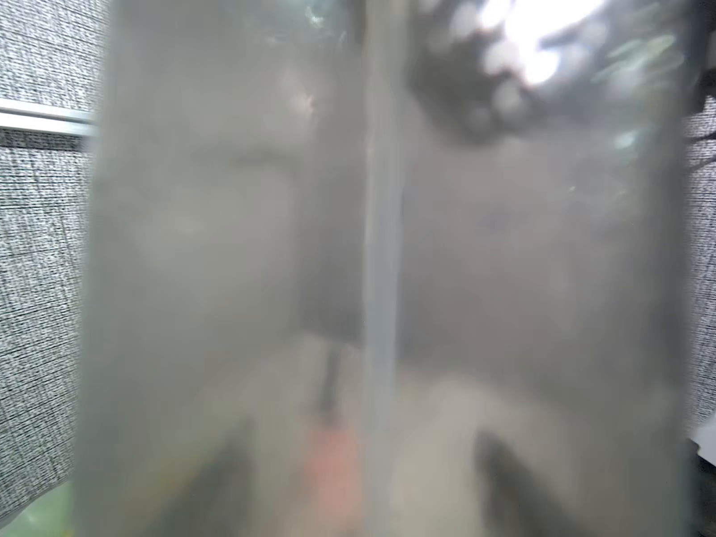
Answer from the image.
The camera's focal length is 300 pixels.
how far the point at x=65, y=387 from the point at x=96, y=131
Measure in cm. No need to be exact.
36

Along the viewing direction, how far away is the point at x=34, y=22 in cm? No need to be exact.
37

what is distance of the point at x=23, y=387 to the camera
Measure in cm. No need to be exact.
40

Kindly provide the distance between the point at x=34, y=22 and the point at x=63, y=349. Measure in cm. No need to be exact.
40

